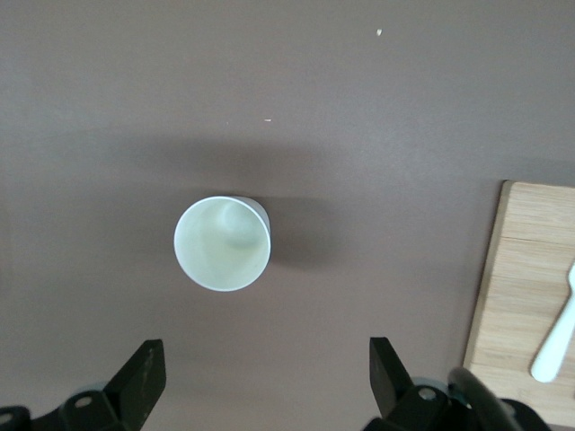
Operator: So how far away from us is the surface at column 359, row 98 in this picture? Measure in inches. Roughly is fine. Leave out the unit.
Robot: 13
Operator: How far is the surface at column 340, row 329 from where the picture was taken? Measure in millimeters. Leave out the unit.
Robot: 362
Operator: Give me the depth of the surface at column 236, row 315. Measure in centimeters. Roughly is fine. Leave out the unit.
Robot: 37
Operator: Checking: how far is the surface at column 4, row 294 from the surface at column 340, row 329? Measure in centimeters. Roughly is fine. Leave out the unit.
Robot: 37
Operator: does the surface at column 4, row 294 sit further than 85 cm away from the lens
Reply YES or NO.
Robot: NO
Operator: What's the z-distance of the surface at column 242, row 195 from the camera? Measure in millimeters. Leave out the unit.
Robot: 345
